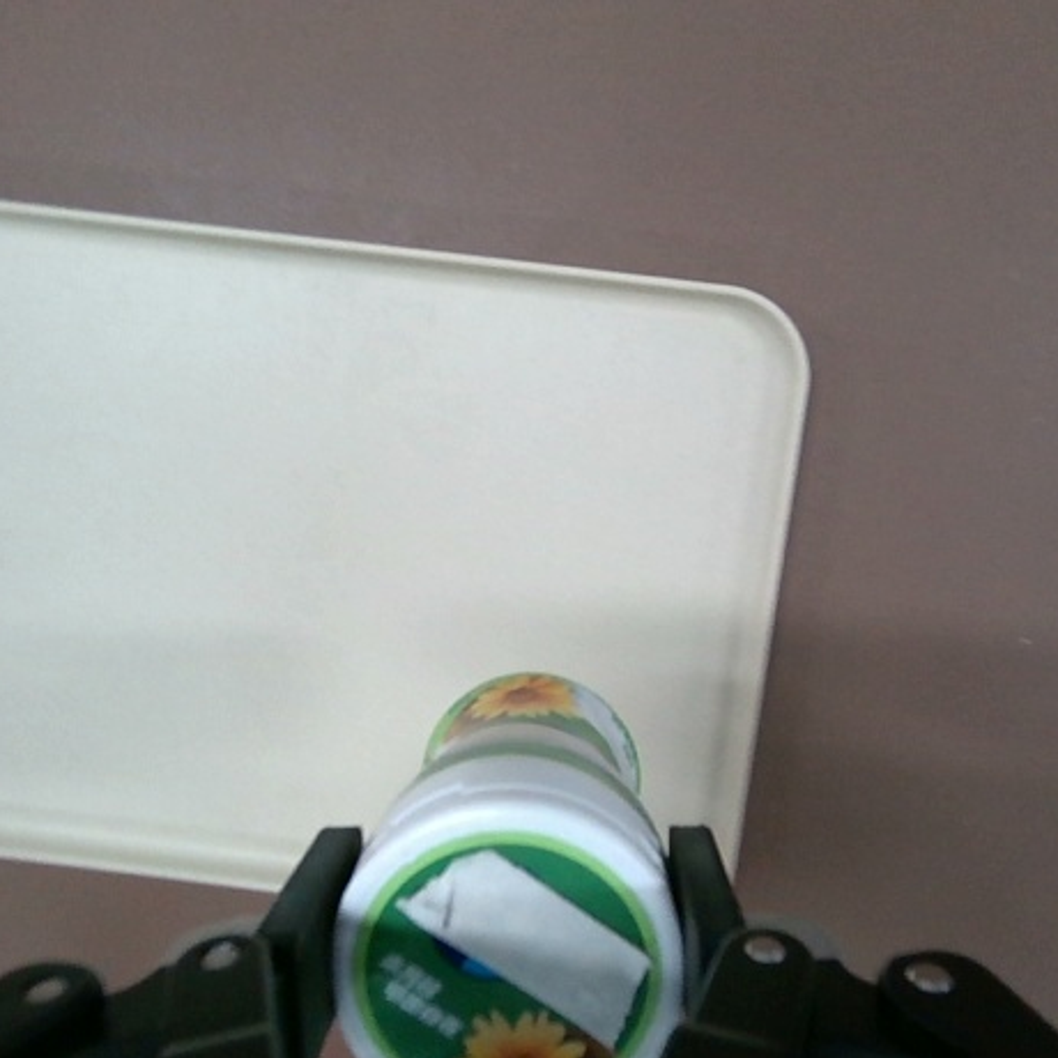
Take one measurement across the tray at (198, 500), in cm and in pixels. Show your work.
True span ~ 27.2 cm
Edge pixels: (250, 887), (326, 243)
Span in pixels = sqrt((326 - 250)**2 + (887 - 243)**2) = 648 px
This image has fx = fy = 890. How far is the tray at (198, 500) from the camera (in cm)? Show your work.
Distance from the camera = focal length * true span / span in pixels = 890 * 27.2 / 648 = 37.4 cm
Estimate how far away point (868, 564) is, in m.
0.362
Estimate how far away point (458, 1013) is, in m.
0.128
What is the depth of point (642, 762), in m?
0.373
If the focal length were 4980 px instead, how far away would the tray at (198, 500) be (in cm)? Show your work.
Distance from the camera = focal length * true span / span in pixels = 4980 * 27.2 / 648 = 209.0 cm
